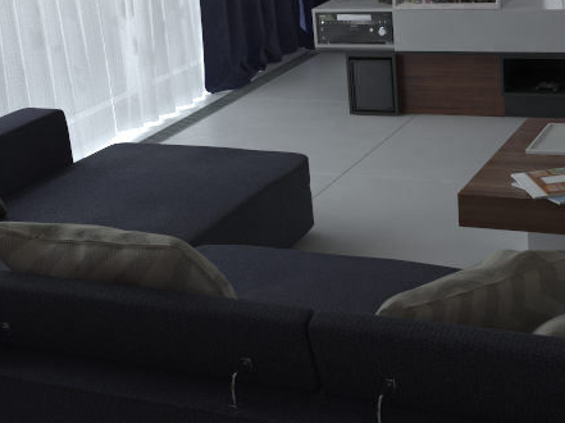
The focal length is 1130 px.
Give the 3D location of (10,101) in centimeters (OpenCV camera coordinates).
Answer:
(-112, -45, 467)

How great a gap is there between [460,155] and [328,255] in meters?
1.82

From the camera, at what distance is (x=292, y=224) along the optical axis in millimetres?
3787

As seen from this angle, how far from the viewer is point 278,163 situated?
383 cm

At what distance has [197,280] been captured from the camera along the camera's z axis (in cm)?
214

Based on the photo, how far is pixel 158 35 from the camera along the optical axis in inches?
221

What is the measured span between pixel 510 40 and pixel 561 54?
0.23m

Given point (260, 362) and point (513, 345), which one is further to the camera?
point (260, 362)

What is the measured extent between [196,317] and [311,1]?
202 inches

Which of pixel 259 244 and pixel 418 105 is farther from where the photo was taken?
pixel 418 105

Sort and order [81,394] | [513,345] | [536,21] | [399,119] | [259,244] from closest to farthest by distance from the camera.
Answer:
[513,345]
[81,394]
[259,244]
[536,21]
[399,119]

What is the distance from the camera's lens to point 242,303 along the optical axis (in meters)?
2.01

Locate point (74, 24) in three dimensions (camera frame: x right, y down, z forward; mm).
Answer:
(-914, -821, 4963)

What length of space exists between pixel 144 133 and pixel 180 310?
350 centimetres

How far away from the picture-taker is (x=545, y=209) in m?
3.14

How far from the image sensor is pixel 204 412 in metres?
2.01

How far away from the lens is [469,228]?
3.90 meters

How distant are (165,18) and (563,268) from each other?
400cm

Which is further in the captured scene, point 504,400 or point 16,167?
point 16,167

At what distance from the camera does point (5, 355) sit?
228 centimetres

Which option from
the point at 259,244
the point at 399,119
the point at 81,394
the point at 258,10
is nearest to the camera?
the point at 81,394

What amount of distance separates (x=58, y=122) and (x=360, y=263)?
1.51m

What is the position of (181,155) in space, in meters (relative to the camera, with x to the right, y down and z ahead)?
(-0.35, -0.20, 3.96)
